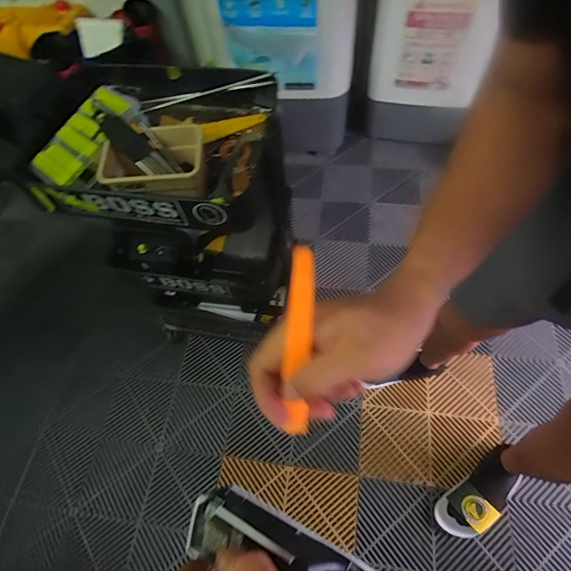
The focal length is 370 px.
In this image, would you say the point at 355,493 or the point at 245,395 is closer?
the point at 355,493

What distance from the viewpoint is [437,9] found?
1115mm

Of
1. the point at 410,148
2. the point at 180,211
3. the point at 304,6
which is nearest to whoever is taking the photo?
the point at 180,211

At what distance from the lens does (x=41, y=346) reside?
1.283 meters

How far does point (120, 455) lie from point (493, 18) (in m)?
1.785

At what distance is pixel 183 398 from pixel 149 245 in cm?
56.0

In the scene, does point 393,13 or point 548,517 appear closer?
point 548,517

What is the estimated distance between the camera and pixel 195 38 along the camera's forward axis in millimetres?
1503

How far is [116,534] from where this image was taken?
1.016 m

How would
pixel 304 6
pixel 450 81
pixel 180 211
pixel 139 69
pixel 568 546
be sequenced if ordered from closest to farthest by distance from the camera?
pixel 180 211
pixel 139 69
pixel 568 546
pixel 304 6
pixel 450 81

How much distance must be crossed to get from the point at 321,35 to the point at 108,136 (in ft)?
2.748

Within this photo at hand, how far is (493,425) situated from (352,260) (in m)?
0.688

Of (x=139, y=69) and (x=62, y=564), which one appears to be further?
(x=62, y=564)

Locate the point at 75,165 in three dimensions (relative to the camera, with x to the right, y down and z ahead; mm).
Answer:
(-351, -200, 622)

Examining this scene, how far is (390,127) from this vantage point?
162.4cm

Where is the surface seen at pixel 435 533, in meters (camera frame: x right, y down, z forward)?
(0.397, 0.656, 0.977)

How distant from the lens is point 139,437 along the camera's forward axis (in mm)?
1134

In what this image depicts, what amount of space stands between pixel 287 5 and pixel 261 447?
1298mm

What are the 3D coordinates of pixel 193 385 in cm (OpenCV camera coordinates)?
(-29.4, 32.1, 118.9)

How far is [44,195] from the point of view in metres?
0.615

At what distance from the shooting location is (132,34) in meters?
1.485

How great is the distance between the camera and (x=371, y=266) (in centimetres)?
136.1

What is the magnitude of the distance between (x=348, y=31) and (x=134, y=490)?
60.38 inches
